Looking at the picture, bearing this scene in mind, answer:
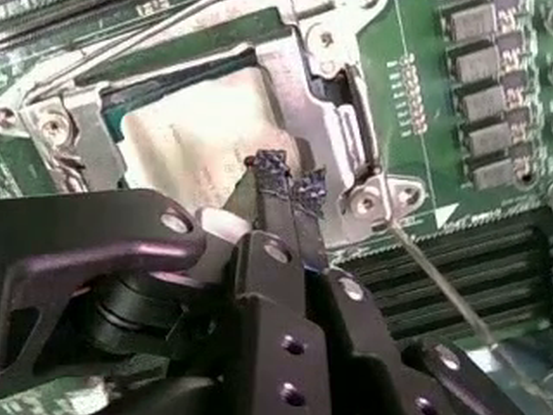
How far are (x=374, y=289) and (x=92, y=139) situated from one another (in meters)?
0.093

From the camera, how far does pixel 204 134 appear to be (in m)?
0.170

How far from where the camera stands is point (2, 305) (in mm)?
76

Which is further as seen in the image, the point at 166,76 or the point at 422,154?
the point at 422,154

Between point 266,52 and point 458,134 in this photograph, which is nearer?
point 266,52

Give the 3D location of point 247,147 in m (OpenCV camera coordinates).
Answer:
(-0.007, -0.015, 0.172)

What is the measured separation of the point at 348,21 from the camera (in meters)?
0.166

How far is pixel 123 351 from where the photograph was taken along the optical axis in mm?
105

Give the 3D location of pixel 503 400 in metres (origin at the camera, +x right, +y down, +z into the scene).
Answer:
(0.038, 0.032, 0.116)

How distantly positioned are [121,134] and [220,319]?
8.2 centimetres

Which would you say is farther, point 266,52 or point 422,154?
point 422,154

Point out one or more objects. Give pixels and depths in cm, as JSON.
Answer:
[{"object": "silvery cpu cover", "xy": [337, 63], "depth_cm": 17.1}, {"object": "thin metal lever rod", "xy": [446, 289], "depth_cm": 20.2}]

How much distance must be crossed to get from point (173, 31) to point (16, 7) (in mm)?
37

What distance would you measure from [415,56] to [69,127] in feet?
0.285

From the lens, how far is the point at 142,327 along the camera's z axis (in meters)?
0.109

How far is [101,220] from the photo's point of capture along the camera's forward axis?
0.102 metres

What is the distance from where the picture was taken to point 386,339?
113 millimetres

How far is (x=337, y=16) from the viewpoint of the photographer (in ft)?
0.536
